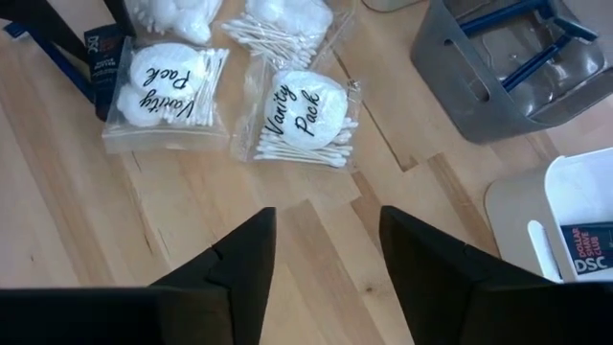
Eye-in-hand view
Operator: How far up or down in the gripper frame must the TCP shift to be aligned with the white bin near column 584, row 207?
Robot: Down 7.3 centimeters
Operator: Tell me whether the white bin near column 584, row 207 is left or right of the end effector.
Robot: Right
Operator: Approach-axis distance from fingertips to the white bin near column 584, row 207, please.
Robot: 15.4 centimeters
